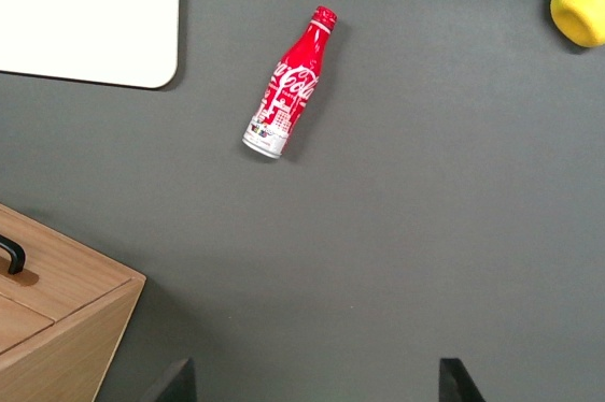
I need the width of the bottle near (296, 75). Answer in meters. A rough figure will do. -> It measures about 0.05 m.
